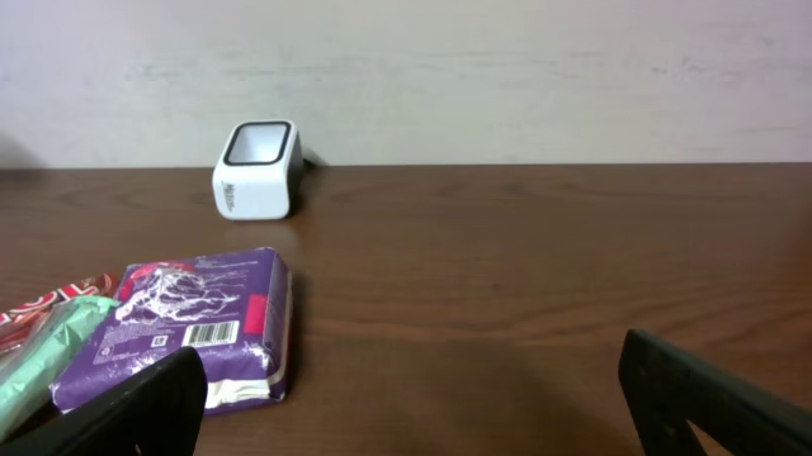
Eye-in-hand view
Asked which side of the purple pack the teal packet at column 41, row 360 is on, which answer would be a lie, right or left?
right

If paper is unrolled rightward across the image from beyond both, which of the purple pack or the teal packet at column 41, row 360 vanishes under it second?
the purple pack

